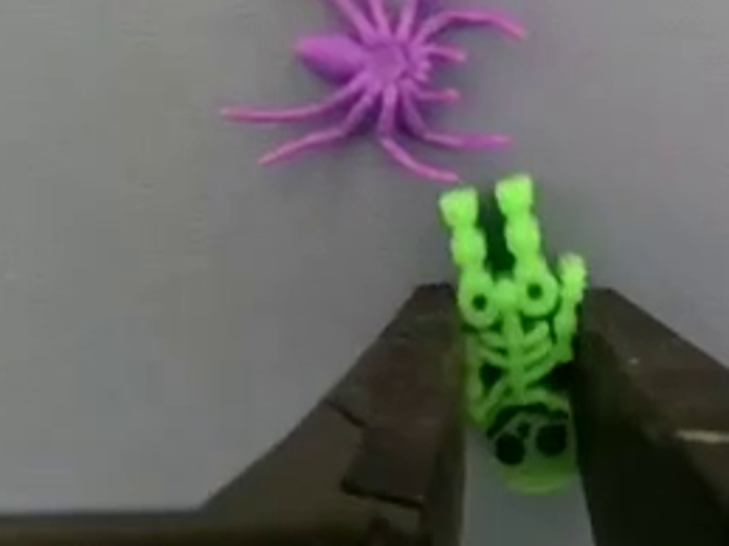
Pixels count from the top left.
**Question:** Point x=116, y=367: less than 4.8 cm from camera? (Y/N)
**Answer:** N.

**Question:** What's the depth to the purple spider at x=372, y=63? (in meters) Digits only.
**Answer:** 0.097

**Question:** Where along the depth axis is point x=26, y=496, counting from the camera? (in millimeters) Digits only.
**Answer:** 113

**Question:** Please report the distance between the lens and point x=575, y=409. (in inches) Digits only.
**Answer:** 4.0

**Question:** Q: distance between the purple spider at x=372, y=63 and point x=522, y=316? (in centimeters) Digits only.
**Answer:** 3.1

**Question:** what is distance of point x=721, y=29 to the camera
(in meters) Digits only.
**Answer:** 0.094

